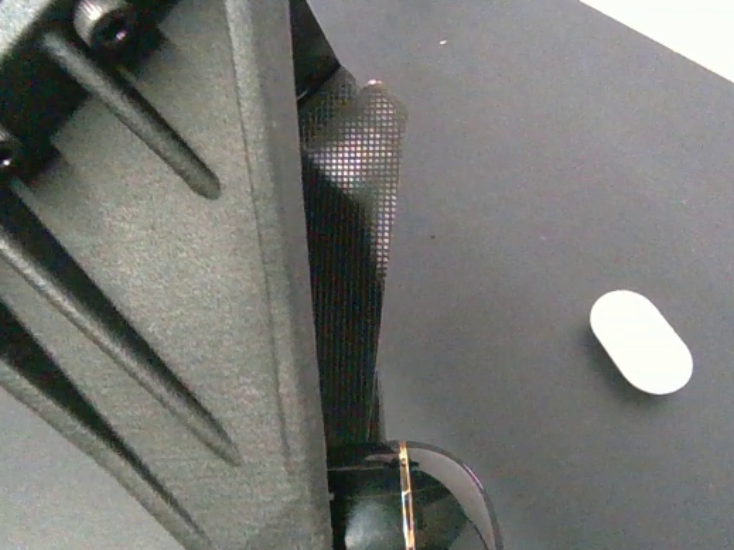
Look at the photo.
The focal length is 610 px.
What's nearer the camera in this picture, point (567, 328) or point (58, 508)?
Point (58, 508).

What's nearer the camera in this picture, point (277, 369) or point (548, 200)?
Point (277, 369).

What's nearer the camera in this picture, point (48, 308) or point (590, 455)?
Point (48, 308).

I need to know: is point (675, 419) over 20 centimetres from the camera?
Yes.

